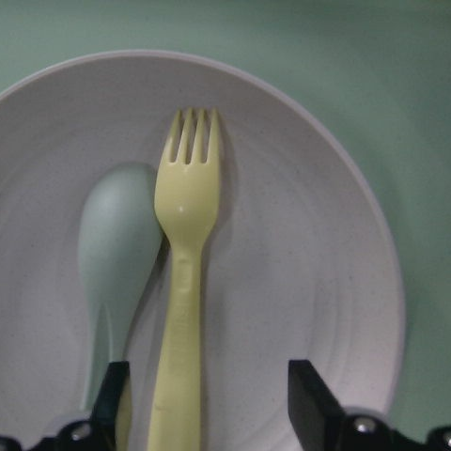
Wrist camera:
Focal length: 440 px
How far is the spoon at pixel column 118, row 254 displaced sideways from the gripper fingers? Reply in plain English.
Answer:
With respect to the gripper tips, the lateral displacement of the spoon at pixel column 118, row 254 is 3.5cm to the left.
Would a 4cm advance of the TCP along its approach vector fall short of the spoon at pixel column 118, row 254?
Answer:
No.
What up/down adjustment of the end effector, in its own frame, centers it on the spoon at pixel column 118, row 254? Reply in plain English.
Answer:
The gripper's vertical error to the spoon at pixel column 118, row 254, expressed in its own frame, is 4.5cm up.
